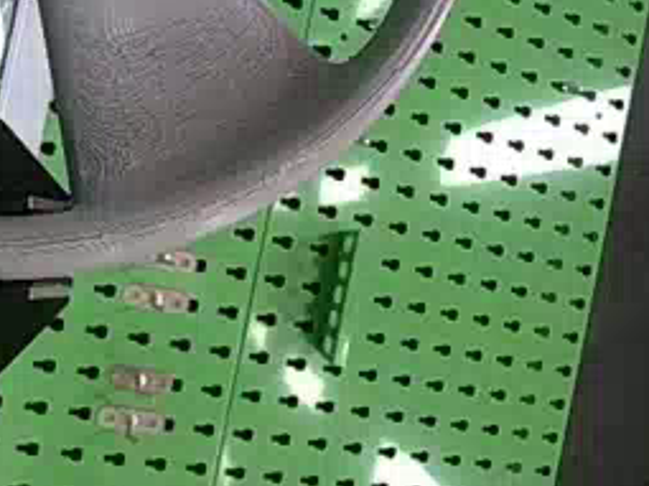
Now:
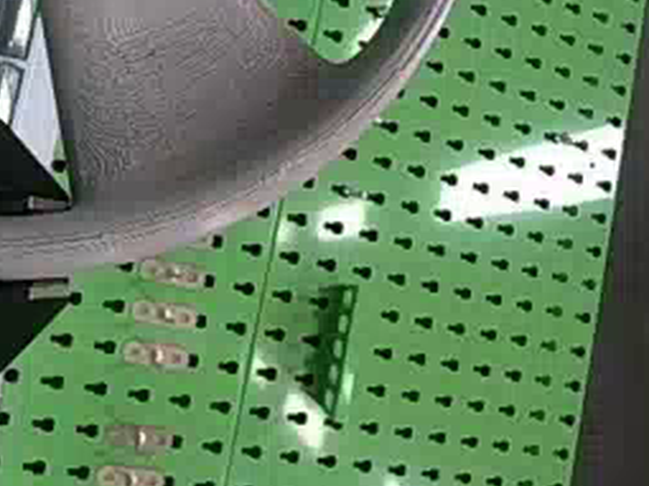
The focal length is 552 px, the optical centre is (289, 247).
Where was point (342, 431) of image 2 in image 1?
[341, 377]
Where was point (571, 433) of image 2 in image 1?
[568, 383]
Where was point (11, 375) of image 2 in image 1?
hidden
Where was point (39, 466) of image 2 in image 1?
[41, 406]
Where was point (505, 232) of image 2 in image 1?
[508, 183]
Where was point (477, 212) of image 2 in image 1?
[480, 161]
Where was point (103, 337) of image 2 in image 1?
[103, 280]
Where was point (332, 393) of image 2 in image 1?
[331, 339]
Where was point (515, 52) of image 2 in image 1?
out of view
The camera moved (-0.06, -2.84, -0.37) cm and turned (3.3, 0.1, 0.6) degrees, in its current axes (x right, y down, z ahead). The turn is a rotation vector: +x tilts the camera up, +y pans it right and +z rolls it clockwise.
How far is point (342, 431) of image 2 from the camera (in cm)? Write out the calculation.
Same point in image 1: (341, 377)
Lens distortion: small
With the camera's turn undone = (341, 377) rotated by (-3.3, -0.1, -0.6) degrees = (342, 410)
Parallax in y = 410 − 431 = -21 px
Pixels from centre = 410 − 247 = 163 px
Depth = (focal length × move down − pixels from centre × move ahead) / parallax = (552 × (-2.84) − 163 × (-0.37)) / (-21) = (-1567.68 − (-60.31)) / (-21) = -1507.37 / (-21) = 71.8 cm
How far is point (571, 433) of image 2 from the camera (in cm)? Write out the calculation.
Same point in image 1: (568, 383)
Lens distortion: small
With the camera's turn undone = (568, 383) rotated by (-3.3, -0.1, -0.6) degrees = (573, 414)
Parallax in y = 414 − 433 = -19 px
Pixels from centre = 414 − 247 = 167 px
Depth = (focal length × move down − pixels from centre × move ahead) / parallax = (552 × (-2.84) − 167 × (-0.37)) / (-19) = (-1567.68 − (-61.79)) / (-19) = -1505.89 / (-19) = 79.3 cm
